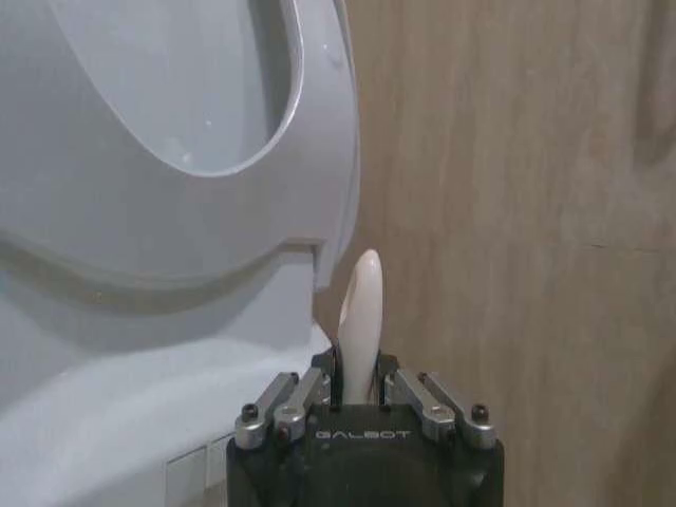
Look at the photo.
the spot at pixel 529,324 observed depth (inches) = 21.0
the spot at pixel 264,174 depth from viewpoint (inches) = 10.9
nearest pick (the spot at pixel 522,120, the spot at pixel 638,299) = spot at pixel 638,299
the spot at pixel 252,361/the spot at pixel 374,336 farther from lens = spot at pixel 252,361
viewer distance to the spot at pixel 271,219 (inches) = 11.7
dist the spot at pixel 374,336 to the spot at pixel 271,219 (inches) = 5.4
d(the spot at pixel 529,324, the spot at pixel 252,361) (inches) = 17.3
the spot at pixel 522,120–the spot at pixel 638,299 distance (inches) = 9.9
